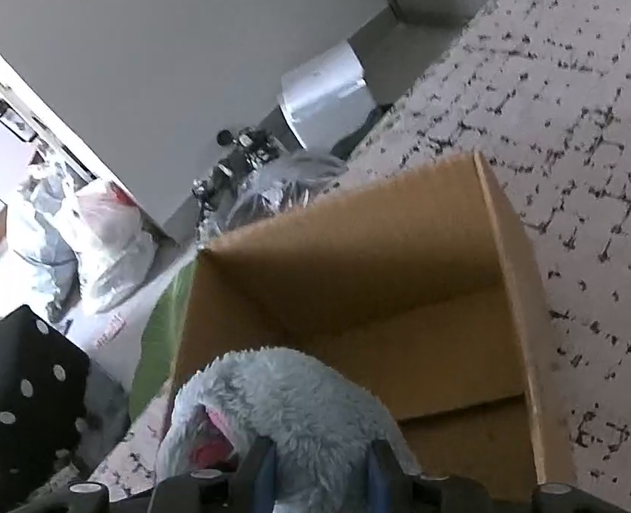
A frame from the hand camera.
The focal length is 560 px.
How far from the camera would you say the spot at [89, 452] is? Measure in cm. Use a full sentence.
From the lens, the spot at [89, 452] is about 106 cm away.

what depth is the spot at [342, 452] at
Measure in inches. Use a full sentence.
The camera sees the spot at [342, 452] at a depth of 5 in.

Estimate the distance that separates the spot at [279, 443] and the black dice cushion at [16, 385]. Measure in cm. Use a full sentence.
The direct distance between the spot at [279, 443] and the black dice cushion at [16, 385] works out to 108 cm.

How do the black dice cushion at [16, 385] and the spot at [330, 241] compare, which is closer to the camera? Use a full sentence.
When the black dice cushion at [16, 385] and the spot at [330, 241] are compared by distance to the camera, the closer is the spot at [330, 241].

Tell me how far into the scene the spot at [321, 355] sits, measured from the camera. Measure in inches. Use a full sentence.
Measured from the camera, the spot at [321, 355] is 13 in away.

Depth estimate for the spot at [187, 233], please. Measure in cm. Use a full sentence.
The spot at [187, 233] has a depth from the camera of 137 cm.

